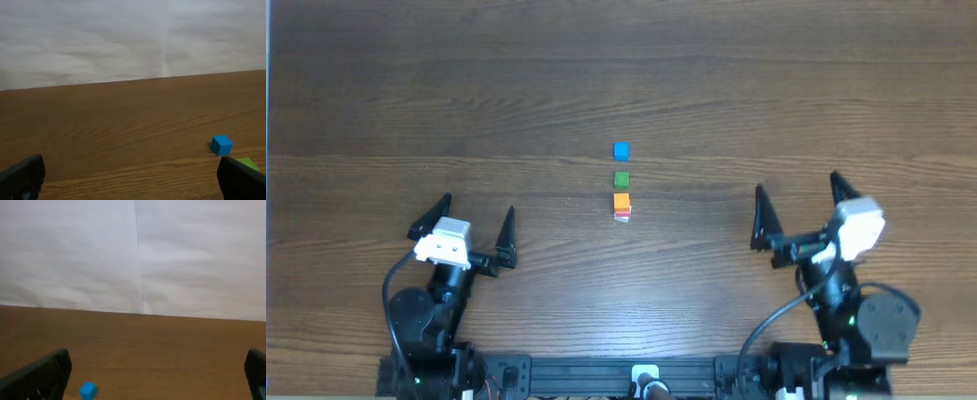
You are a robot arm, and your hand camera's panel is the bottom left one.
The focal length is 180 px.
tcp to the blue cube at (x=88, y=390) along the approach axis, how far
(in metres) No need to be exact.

About 0.19 metres.

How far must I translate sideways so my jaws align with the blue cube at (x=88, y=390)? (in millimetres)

Left: 159 millimetres.

